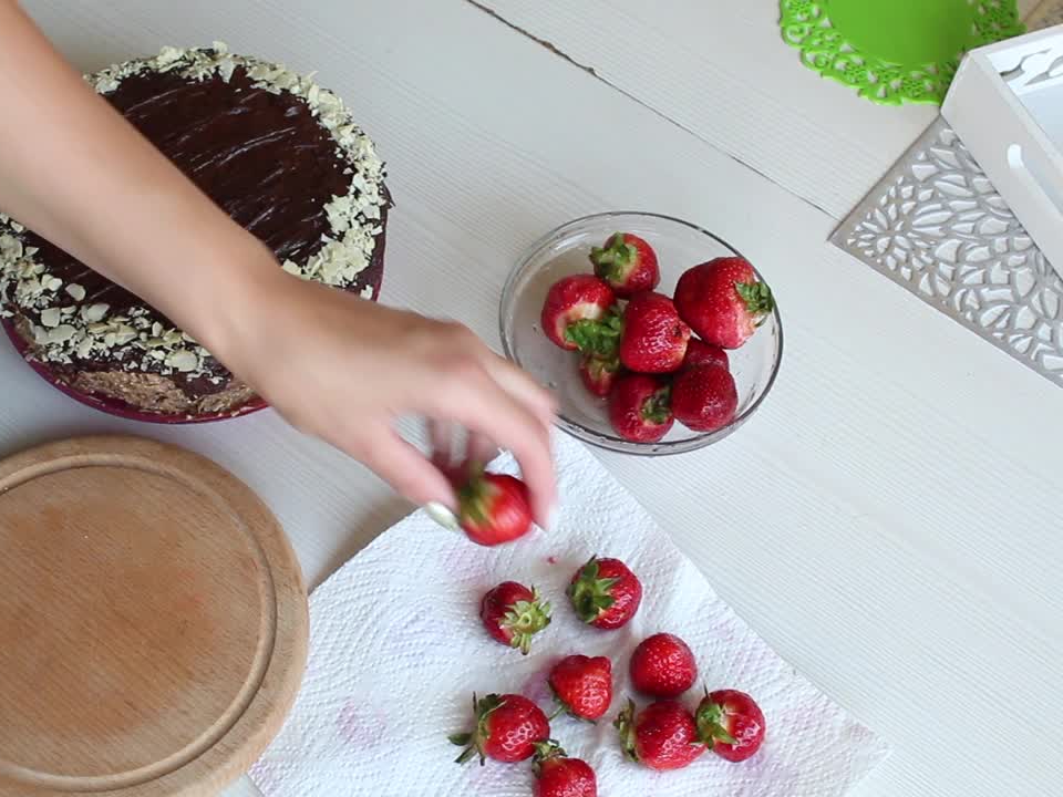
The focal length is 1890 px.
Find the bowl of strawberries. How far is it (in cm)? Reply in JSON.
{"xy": [642, 329], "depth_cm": 93.8}
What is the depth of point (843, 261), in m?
1.02
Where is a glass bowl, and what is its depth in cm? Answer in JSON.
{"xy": [566, 363], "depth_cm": 98.9}
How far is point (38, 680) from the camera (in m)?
0.90
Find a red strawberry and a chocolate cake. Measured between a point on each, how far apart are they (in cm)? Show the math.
Red strawberry: at (723, 301), depth ≈ 94.7 cm
Chocolate cake: at (246, 176), depth ≈ 96.0 cm
Difference across the image ≈ 24.9 cm
Depth difference = 96.0 - 94.7 = 1.3 cm
Straight-line distance = sqrt(difference across the image^2 + depth difference^2) = sqrt(24.9^2 + 1.3^2) = 24.9 cm
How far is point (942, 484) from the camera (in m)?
0.96
